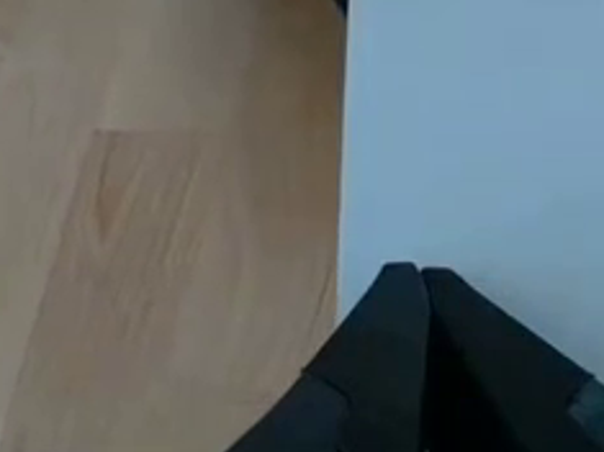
Q: In the actual world, the point at (x=510, y=234) is how far from the point at (x=476, y=353) in centimeters?
A: 3.4
Q: In the actual world, the point at (x=587, y=250) is how far from the point at (x=212, y=39) in centimeters?
A: 16.0
Q: In the actual world, the point at (x=140, y=109) is how far from the point at (x=337, y=409) in centimeters?
A: 19.0
Q: What's the range from the camera to the point at (x=476, y=353) in centimeters?
A: 8.1
Q: I'm trying to figure out if the point at (x=140, y=109) or the point at (x=587, y=250) is closer to the camera. Which?
A: point at (x=587, y=250)
Q: Does the camera see the point at (x=212, y=39) from a shorter distance than the point at (x=510, y=234)? Yes or no?
A: no
